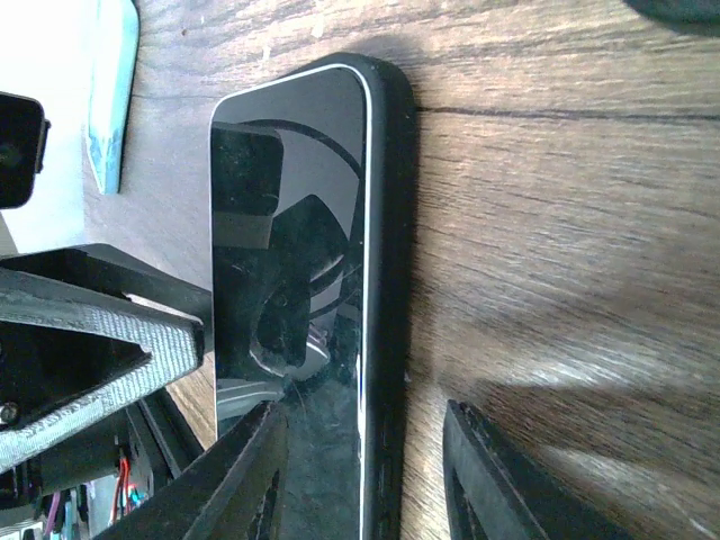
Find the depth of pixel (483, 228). 9.0 cm
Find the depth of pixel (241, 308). 14.3 cm
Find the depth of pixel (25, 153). 16.4 cm
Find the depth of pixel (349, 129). 9.9 cm
